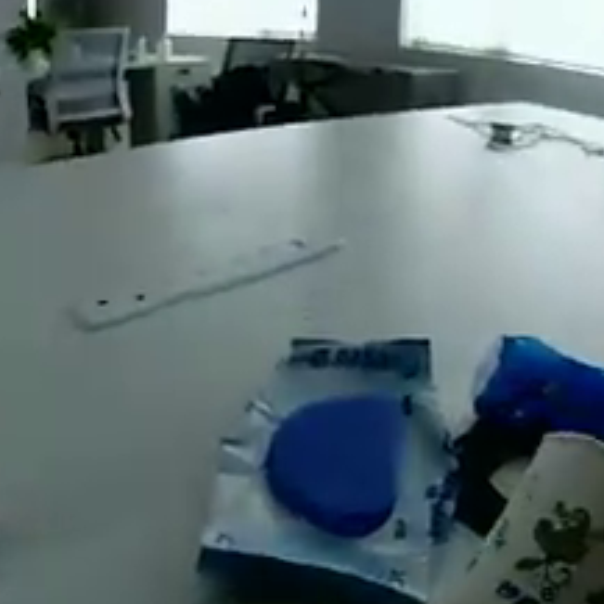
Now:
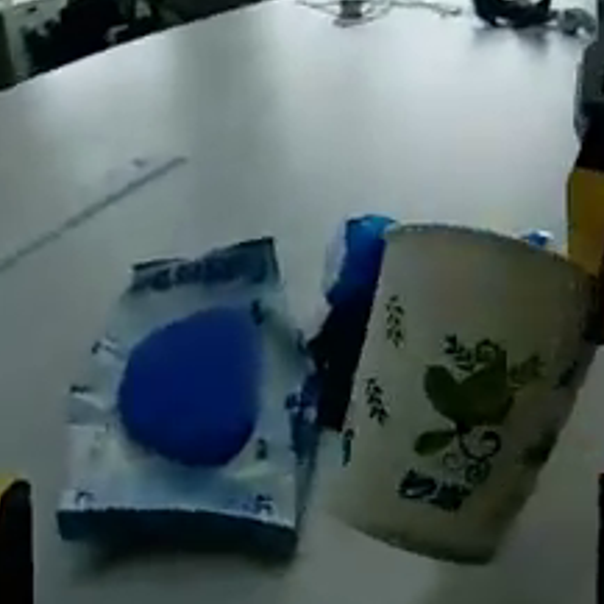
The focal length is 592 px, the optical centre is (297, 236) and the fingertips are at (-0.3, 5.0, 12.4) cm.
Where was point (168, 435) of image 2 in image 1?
[312, 500]
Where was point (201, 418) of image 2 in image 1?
[345, 491]
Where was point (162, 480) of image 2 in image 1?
[303, 539]
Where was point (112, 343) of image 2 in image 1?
[266, 407]
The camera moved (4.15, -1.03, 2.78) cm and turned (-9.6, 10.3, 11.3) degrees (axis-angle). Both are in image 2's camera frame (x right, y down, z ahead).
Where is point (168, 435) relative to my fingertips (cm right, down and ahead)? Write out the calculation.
In image 1: (312, 500)
Lens distortion: too large to triangulate
Estimated depth ≈ 27.4 cm
Right of the camera ≈ -6.3 cm
Down from the camera ≈ 9.8 cm
Offset = (right, down, depth) - fingertips = (-6.3, 9.8, 27.4) - (-0.3, 5.0, 12.4) = (-6.0, 4.8, 15.0) cm
Between the fingers? no
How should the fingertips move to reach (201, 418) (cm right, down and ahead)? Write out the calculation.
In image 1: (345, 491)
Lens distortion: too large to triangulate
Estimated depth ≈ 28.3 cm
Right of the camera ≈ -4.8 cm
Down from the camera ≈ 9.1 cm
Offset = (right, down, depth) - fingertips = (-4.8, 9.1, 28.3) - (-0.3, 5.0, 12.4) = (-4.5, 4.1, 15.9) cm
Between the fingers? no
